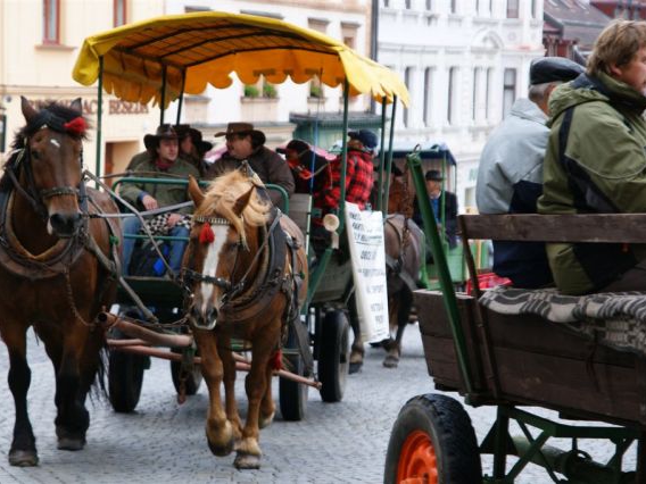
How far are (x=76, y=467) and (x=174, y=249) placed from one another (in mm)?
2053

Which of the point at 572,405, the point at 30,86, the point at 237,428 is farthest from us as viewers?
the point at 30,86

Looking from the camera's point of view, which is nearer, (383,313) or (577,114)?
(577,114)

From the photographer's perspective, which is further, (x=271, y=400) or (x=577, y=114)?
(x=271, y=400)

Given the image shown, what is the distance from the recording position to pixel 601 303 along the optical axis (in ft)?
18.7

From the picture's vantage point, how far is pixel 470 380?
21.9 feet

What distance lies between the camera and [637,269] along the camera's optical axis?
594 cm

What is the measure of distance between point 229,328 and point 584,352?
4722 mm

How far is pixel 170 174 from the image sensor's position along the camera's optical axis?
12.3 metres

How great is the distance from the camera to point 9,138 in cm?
3335

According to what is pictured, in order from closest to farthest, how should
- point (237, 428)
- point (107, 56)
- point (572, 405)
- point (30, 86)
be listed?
point (572, 405), point (237, 428), point (107, 56), point (30, 86)

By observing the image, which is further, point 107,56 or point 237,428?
point 107,56

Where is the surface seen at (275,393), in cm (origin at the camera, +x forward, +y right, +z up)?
(1404, -37, -121)

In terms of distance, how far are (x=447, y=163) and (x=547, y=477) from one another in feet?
48.2

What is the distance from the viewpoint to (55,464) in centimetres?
1026

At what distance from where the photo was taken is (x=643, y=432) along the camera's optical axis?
592cm

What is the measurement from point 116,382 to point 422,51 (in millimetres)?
41339

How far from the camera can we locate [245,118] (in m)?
41.9

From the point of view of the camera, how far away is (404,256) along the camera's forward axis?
58.0 ft

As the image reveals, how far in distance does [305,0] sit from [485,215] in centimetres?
3908

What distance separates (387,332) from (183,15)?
331cm

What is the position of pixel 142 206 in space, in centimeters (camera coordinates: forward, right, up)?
(1213, -124, 25)

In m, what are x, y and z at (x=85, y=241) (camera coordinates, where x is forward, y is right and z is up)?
(10.35, -1.39, 0.00)
